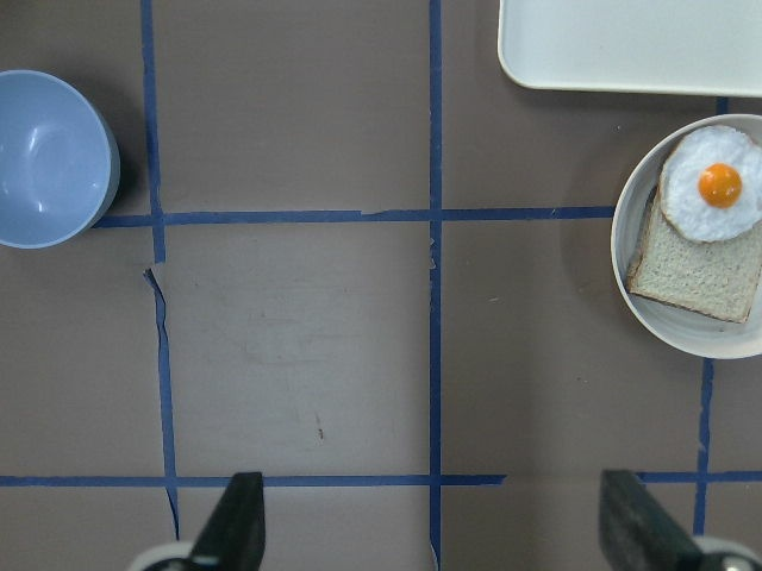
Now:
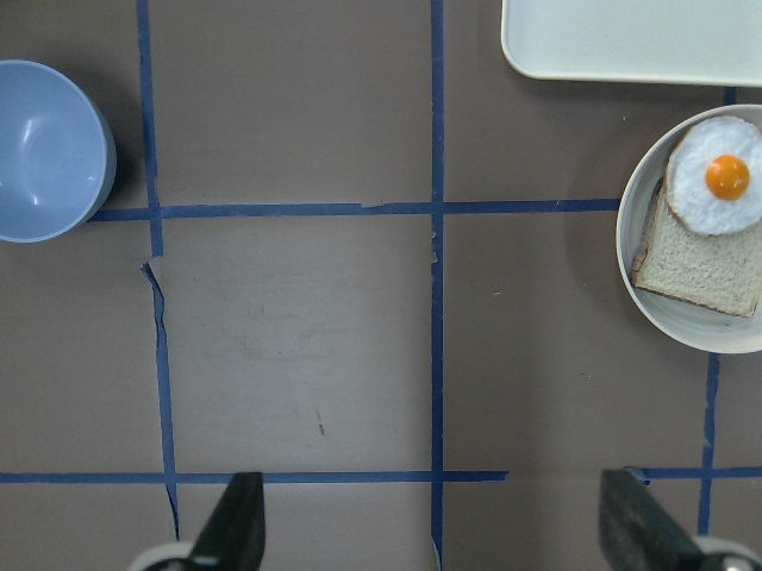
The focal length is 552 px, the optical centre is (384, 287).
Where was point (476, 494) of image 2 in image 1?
[474, 498]
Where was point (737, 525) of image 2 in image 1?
[732, 529]
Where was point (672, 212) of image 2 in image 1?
[665, 219]
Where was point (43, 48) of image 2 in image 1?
[49, 57]
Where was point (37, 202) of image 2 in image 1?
[42, 209]
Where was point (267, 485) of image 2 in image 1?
[267, 489]
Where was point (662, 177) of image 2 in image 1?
[656, 185]
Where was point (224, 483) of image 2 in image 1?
[224, 486]
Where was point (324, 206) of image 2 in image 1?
[324, 213]
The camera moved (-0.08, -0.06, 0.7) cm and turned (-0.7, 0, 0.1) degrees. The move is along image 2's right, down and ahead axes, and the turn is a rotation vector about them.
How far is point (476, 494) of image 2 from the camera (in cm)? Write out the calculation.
Match in image 1: (474, 498)
Lens distortion: small
Corrected for the turn = (474, 498) rotated by (0.7, 0, -0.1) degrees = (474, 490)
Parallax in y = 490 − 494 = -4 px, too small to triangulate
Depth ≈ 49.6 cm
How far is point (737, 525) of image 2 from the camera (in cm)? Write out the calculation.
Match in image 1: (732, 529)
Lens distortion: small
Corrected for the turn = (732, 529) rotated by (0.7, 0, -0.1) degrees = (731, 520)
Parallax in x = 731 − 737 = -6 px, too small to triangulate
Depth ≈ 49.6 cm
